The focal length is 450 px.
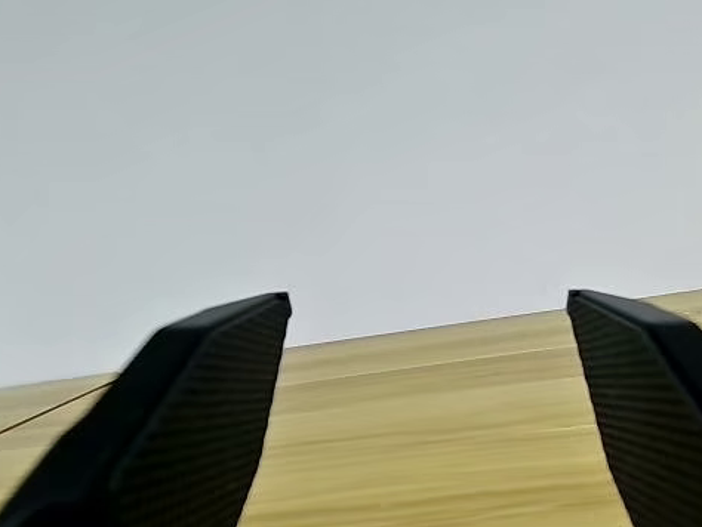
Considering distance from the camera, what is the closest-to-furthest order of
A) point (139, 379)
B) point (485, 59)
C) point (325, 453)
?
point (139, 379) < point (325, 453) < point (485, 59)

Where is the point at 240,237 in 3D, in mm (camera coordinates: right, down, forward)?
(-141, -33, 594)

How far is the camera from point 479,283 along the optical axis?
56.2 centimetres

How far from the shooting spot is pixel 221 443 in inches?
2.77

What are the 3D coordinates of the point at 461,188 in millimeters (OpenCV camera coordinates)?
(134, -90, 535)

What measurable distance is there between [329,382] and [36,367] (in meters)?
0.436

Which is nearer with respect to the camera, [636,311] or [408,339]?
[636,311]

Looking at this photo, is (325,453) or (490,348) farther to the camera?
(490,348)

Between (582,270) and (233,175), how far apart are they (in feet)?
1.477

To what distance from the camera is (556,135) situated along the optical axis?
508 millimetres

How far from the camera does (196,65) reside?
558 millimetres

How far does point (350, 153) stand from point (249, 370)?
0.491m

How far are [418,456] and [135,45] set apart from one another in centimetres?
55.7

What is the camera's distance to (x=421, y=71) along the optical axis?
51.7 cm

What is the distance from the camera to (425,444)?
1.125 ft

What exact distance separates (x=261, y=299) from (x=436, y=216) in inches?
18.69

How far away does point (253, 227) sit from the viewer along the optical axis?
23.16 inches

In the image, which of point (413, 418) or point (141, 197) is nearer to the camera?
point (413, 418)

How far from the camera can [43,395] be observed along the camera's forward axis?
2.071 ft

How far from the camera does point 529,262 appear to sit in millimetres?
546

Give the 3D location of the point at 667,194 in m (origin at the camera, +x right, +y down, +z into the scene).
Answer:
(0.370, -0.081, 0.500)

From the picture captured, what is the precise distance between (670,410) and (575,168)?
1.707 feet

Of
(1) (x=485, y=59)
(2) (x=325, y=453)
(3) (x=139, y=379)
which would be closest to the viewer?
(3) (x=139, y=379)
